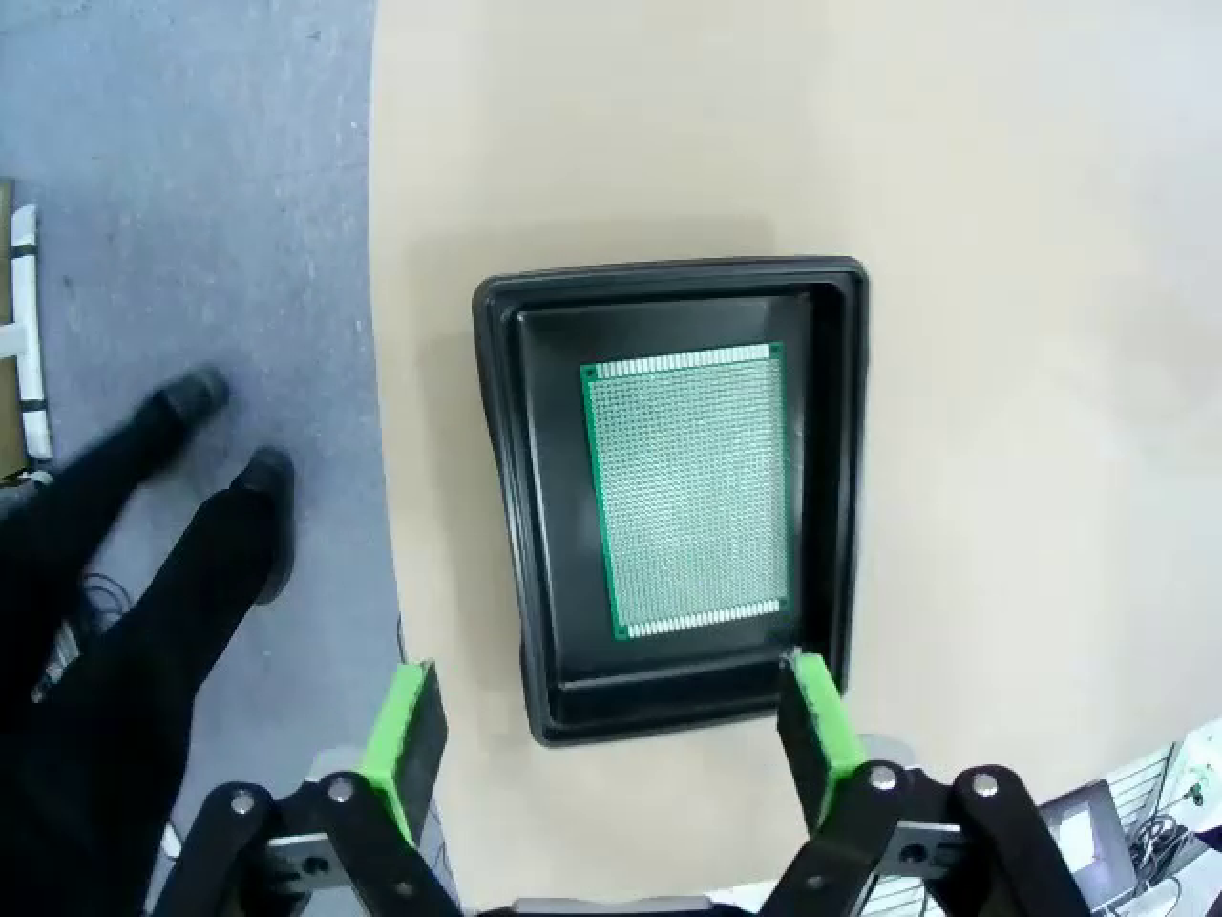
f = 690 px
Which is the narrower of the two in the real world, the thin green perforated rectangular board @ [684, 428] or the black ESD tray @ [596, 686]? The thin green perforated rectangular board
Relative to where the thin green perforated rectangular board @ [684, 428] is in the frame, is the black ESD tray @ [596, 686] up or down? Down
